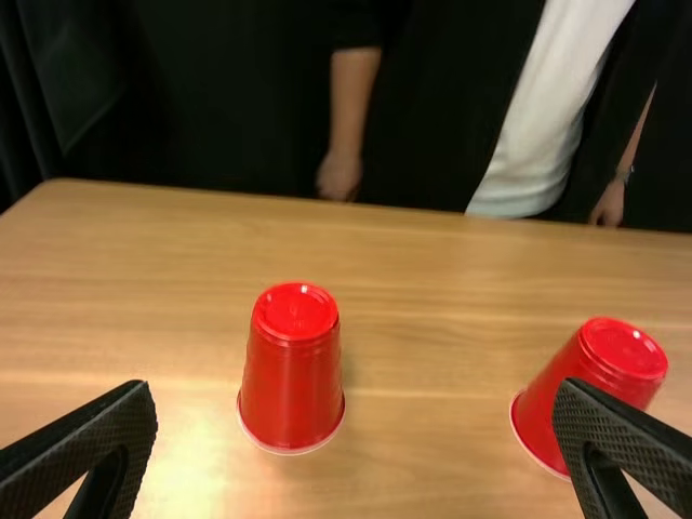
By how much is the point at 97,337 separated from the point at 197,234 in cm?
19.6

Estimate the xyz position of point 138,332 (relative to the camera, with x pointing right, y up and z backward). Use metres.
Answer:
(-0.207, -0.074, -0.414)

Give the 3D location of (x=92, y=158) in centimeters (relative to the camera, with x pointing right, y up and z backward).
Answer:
(-43.6, 16.8, -71.0)

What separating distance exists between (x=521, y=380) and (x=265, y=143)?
1.719ft

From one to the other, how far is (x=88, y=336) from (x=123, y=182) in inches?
16.89

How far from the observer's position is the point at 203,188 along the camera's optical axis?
74.7 centimetres

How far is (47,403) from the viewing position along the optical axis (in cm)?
34.1

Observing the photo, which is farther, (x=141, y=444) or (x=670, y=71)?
(x=670, y=71)

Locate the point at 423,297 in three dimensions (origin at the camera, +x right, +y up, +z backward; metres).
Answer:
(0.089, -0.049, -0.512)

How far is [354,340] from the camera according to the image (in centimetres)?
44.1

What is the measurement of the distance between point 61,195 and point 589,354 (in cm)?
67.5

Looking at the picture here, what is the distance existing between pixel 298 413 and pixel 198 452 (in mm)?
90

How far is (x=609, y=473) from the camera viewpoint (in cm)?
6.6

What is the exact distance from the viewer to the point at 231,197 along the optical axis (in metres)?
0.650

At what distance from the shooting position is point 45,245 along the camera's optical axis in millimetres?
503

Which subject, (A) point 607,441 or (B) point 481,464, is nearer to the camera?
(A) point 607,441

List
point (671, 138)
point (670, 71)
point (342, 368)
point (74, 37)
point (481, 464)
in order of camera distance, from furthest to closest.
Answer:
point (671, 138)
point (670, 71)
point (74, 37)
point (342, 368)
point (481, 464)

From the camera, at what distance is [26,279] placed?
453 millimetres

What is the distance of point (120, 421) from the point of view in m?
0.070

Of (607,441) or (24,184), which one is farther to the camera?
(24,184)

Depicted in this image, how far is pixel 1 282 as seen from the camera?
44.4 cm

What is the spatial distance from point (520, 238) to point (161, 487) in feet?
1.874

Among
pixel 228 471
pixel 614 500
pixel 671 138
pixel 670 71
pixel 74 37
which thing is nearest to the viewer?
pixel 614 500
